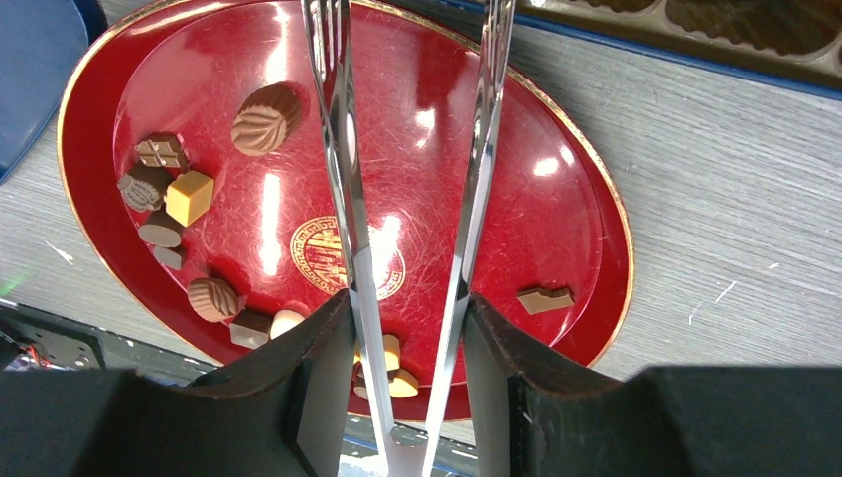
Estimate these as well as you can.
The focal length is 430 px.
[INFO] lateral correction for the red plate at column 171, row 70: Left
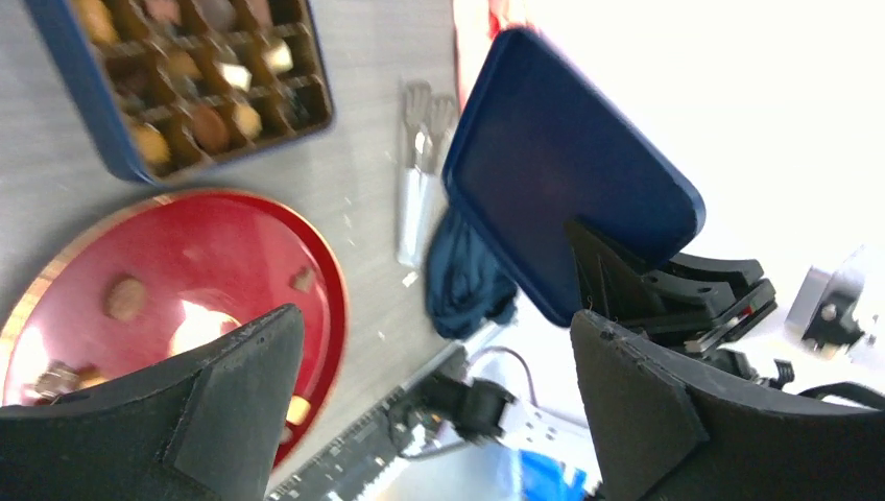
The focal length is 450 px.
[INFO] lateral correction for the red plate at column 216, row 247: Left
